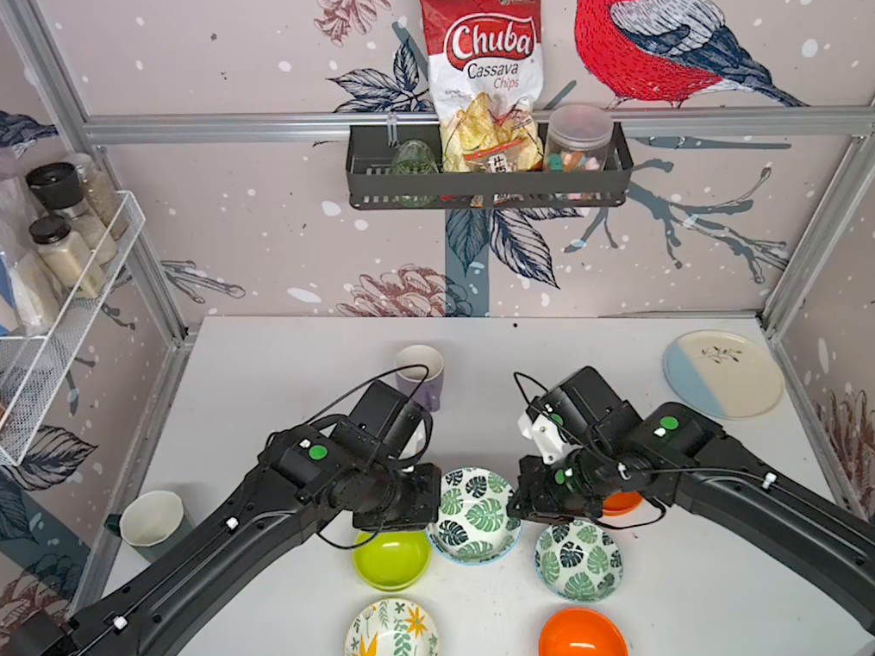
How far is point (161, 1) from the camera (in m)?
0.839
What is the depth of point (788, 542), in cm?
48.3
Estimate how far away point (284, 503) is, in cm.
50.0
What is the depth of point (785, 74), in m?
0.920
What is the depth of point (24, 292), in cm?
69.8
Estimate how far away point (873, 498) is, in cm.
100.2
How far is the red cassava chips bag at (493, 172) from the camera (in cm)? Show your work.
Opposite edges: (445, 172), (541, 171)
True size ≈ 14.2 cm
Size in the image = √((541 - 445)² + (172 - 171)²) = 96 px
Focal length ≈ 630 px
Depth = focal length · true size / size in the image = 630 · 14.2 / 96 = 93.2 cm
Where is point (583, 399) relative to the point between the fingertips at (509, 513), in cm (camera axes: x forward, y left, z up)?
-16.7, -5.3, 14.6
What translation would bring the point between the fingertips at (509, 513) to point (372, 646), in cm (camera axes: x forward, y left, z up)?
6.3, 17.6, -19.1
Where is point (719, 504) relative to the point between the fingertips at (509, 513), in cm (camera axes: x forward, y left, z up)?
-25.4, -14.6, 6.3
